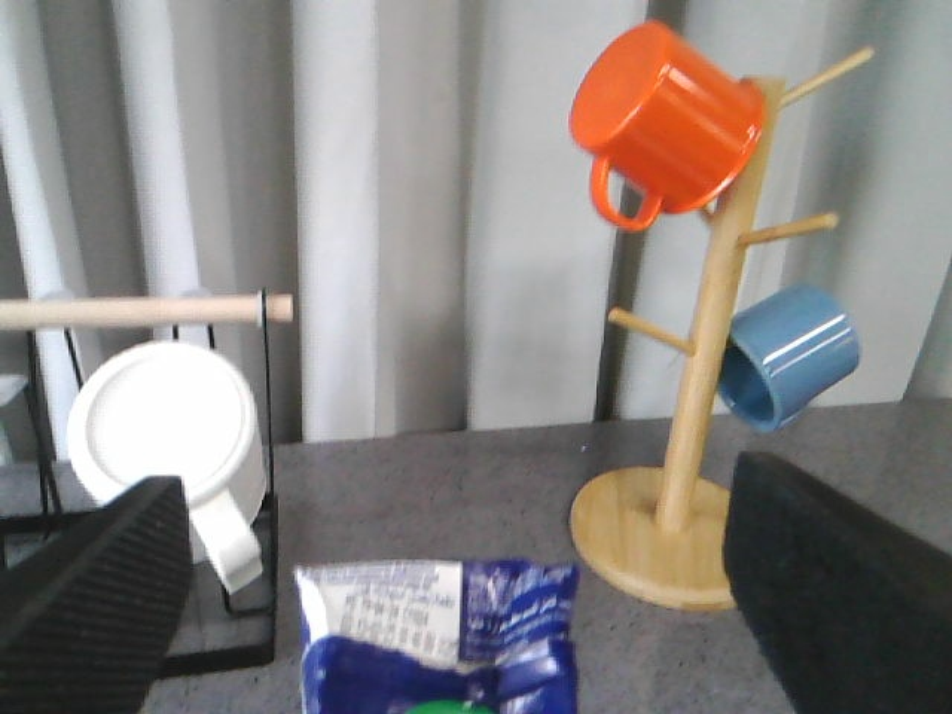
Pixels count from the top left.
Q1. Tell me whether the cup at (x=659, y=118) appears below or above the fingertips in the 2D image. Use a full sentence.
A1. The cup at (x=659, y=118) appears above the fingertips in the 2D image.

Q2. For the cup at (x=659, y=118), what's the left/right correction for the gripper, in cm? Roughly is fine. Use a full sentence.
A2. The lateral shift required before the jaws line up with the cup at (x=659, y=118) is 9 cm to the right.

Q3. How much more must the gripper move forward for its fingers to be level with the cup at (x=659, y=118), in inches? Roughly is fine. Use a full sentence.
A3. The fingertips would come level with the cup at (x=659, y=118) after a forward move of 10 in.

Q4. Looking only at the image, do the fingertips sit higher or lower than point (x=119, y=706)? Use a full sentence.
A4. In the image, the fingertips appear higher than point (x=119, y=706).

